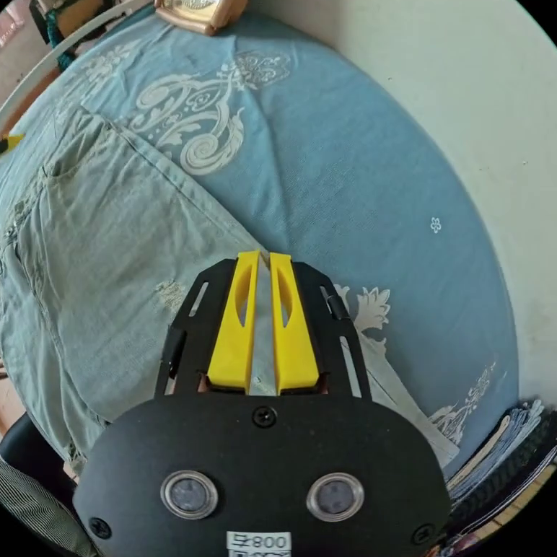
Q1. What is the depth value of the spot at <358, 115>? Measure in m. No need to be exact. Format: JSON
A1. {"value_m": 0.35}

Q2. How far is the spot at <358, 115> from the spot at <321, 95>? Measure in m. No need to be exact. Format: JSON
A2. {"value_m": 0.10}

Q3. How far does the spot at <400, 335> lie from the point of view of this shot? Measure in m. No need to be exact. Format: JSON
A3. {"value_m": 0.36}

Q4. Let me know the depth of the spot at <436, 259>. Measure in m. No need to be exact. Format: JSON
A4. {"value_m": 0.36}

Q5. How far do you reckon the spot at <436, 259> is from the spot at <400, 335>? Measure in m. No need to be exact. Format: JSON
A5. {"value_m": 0.18}

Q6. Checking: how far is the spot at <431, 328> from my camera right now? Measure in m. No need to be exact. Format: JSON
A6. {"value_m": 0.36}

